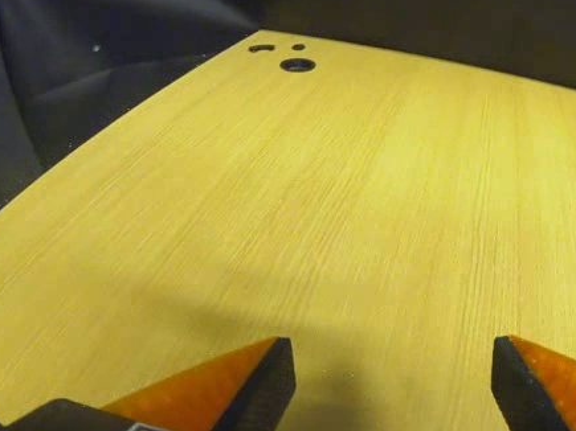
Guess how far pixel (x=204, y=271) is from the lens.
0.313 m
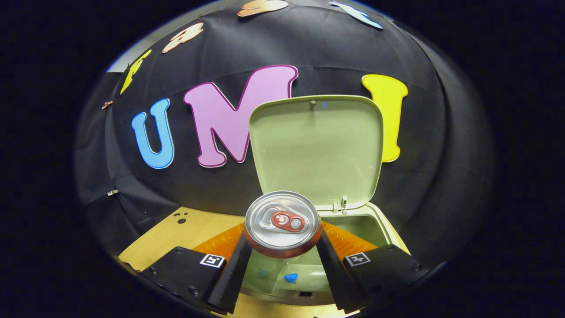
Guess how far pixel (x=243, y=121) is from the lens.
0.348 m
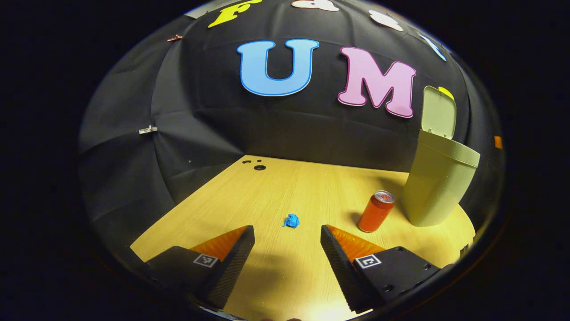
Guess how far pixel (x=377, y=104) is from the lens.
0.435 m
